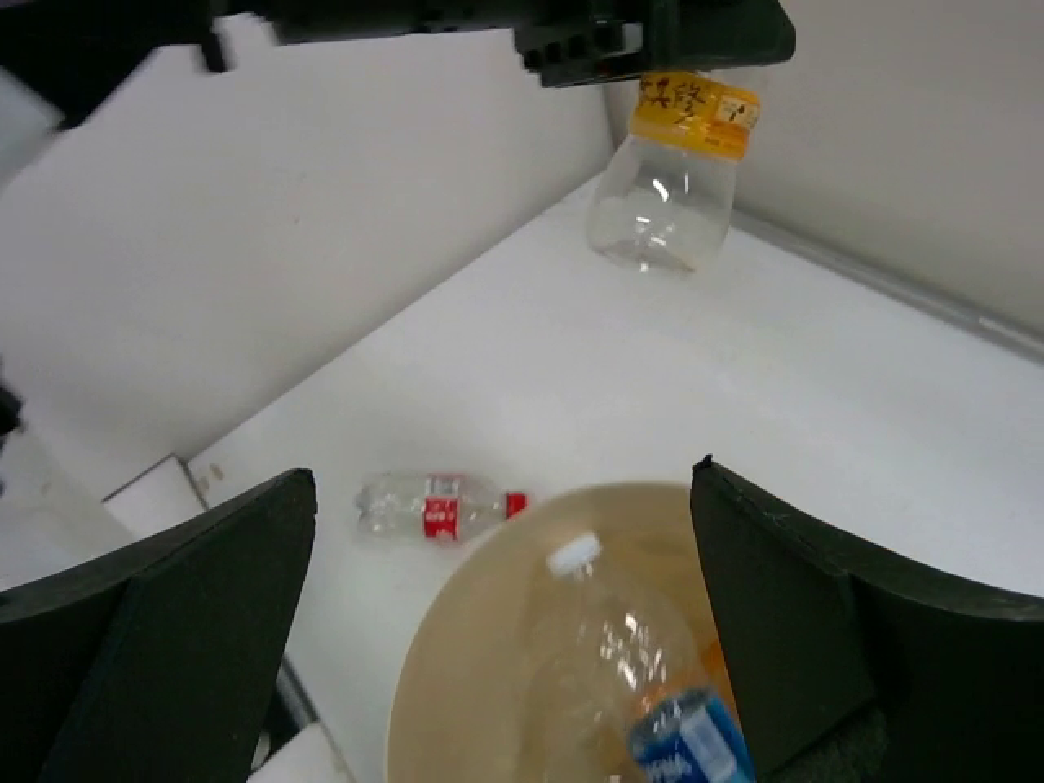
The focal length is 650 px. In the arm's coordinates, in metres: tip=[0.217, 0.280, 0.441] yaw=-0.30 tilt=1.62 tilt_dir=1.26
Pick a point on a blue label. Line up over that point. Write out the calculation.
Blue label: at (702, 751)
Spot straight below the gripper: below the picture
Offset right in the picture: about 0.041 m
Offset up in the picture: about -0.004 m
Picture right, in the arm's axes = (cos(yaw), sin(yaw)) = (cos(-0.30), sin(-0.30)) = (0.955, -0.296)
Picture up, in the arm's axes = (-sin(yaw), cos(yaw)) = (0.296, 0.955)
Move = offset right * picture right + offset up * picture up = 0.041 * (0.955, -0.296) + (-0.004) * (0.296, 0.955) = (0.038, -0.016) m
Goal = tip + move = (0.217, 0.280) + (0.038, -0.016) = (0.255, 0.264) m
Length of the move = sqrt(0.038^2 + (-0.016)^2) = 0.041 m
Lined up to begin with (within 0.02 m)? 0.041 >= 0.02, so no
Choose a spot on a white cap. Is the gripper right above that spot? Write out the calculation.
White cap: at (581, 550)
Spot straight below the gripper: below the picture
Offset right in the picture: about -0.007 m
Offset up in the picture: about 0.090 m
Picture right, in the arm's axes = (cos(yaw), sin(yaw)) = (cos(-0.30), sin(-0.30)) = (0.955, -0.296)
Picture up, in the arm's axes = (-sin(yaw), cos(yaw)) = (0.296, 0.955)
Move = offset right * picture right + offset up * picture up = -0.007 * (0.955, -0.296) + 0.090 * (0.296, 0.955) = (0.020, 0.088) m
Goal = tip + move = (0.217, 0.280) + (0.020, 0.088) = (0.237, 0.368) m
Length of the move = sqrt(0.020^2 + 0.088^2) = 0.090 m
Lined up (within 0.02 m)? 0.090 >= 0.02, so no
